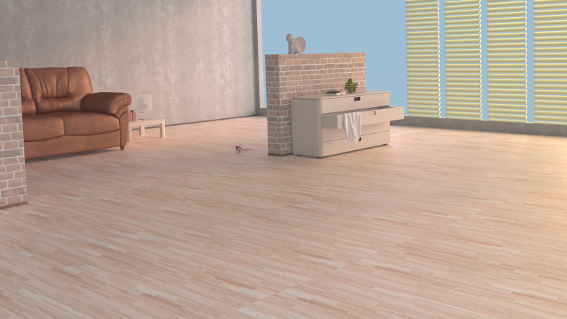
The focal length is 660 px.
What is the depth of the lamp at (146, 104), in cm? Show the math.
Opposite edges: (145, 92), (145, 119)
Real size ≈ 34.9 cm
Size in the image = 119 - 92 = 27 px
Distance = focal length · real size / size in the image = 660 · 34.9 / 27 = 853.1 cm
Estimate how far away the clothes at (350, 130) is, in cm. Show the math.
Opposite edges: (351, 112), (355, 143)
Real size ≈ 31.4 cm
Size in the image = √((355 - 351)² + (143 - 112)²) = 31 px
Distance = focal length · real size / size in the image = 660 · 31.4 / 31 = 668.5 cm
